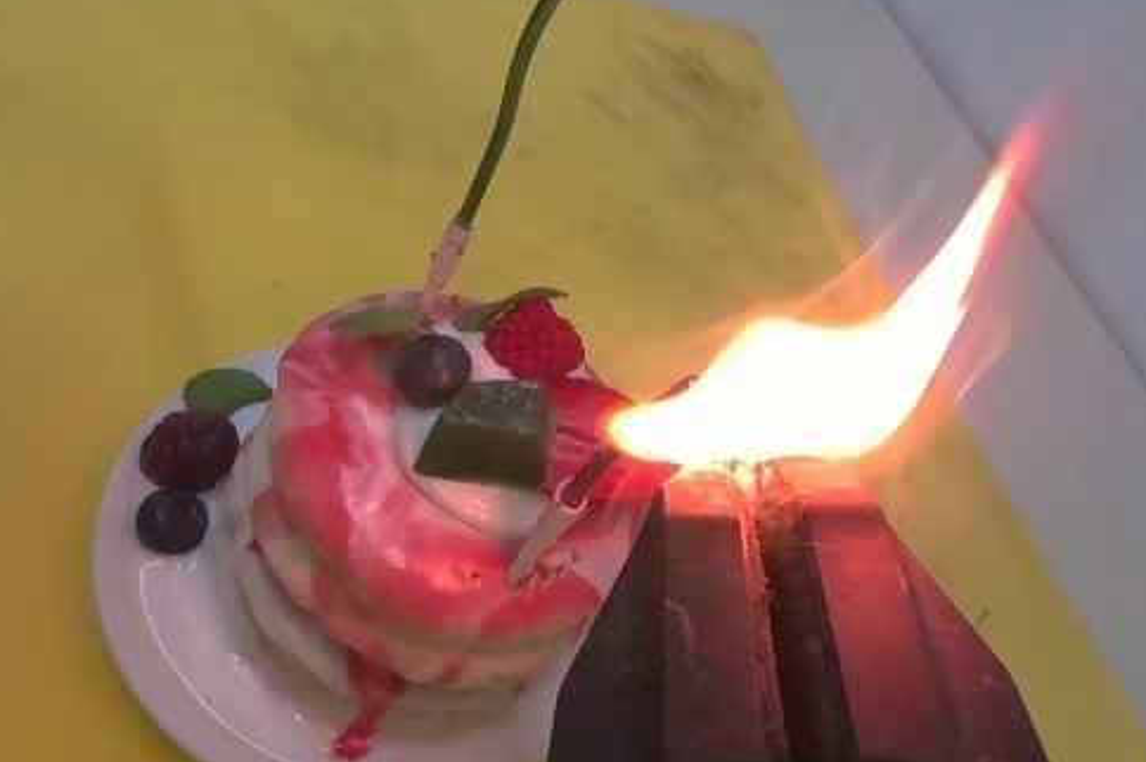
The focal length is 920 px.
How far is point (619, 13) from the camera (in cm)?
51.1
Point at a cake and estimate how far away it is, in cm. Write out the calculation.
Position in the image: (410, 453)
Edges: (311, 323), (547, 675)
Apparent span = √((547 − 311)² + (675 − 323)²) = 424 px
True span ≈ 8.9 cm
Distance = focal length × true span / apparent span = 920 × 8.9 / 424 = 19.3 cm
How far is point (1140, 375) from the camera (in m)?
0.646
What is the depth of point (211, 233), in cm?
27.3
